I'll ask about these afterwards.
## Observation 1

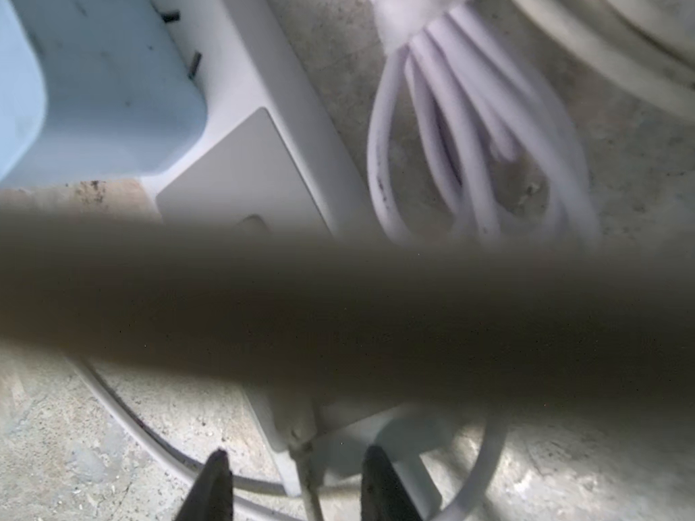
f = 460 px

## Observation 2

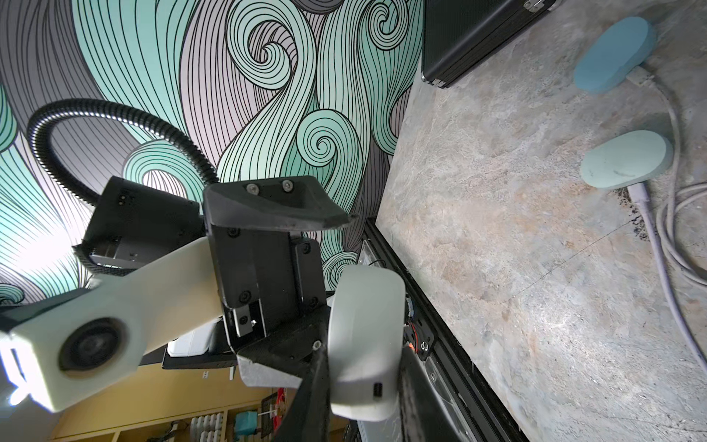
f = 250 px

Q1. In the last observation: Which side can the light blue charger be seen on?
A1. Right

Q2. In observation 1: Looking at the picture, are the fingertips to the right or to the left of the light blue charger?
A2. Right

